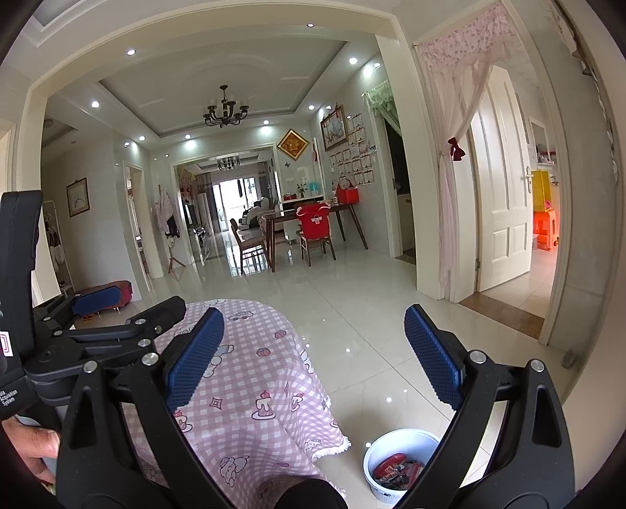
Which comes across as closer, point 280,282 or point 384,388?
point 384,388

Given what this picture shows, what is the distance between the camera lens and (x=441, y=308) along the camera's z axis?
161.1 cm

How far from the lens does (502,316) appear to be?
1.254 m

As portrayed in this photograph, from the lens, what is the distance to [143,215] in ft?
11.411

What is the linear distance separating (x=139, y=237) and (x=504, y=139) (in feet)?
17.113

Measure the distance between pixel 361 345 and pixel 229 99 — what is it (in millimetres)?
3001

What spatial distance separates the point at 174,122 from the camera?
3205mm

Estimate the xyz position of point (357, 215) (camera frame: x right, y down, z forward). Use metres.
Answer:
(0.625, -0.387, 3.609)

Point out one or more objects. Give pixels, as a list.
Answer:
- pale blue waste bin (398, 461)

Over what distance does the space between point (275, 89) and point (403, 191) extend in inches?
95.14

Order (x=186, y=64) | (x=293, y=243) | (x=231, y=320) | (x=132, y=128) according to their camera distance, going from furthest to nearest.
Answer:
1. (x=293, y=243)
2. (x=132, y=128)
3. (x=186, y=64)
4. (x=231, y=320)

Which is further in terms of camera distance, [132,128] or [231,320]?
[132,128]

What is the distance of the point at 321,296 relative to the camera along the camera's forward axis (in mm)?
2229

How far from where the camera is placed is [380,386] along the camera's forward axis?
3.388ft

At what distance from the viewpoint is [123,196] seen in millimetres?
2613

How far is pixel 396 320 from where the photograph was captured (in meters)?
1.598

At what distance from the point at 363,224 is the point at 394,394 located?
8.932 feet

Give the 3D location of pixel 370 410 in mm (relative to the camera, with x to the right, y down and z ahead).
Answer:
(252, 779, 888)
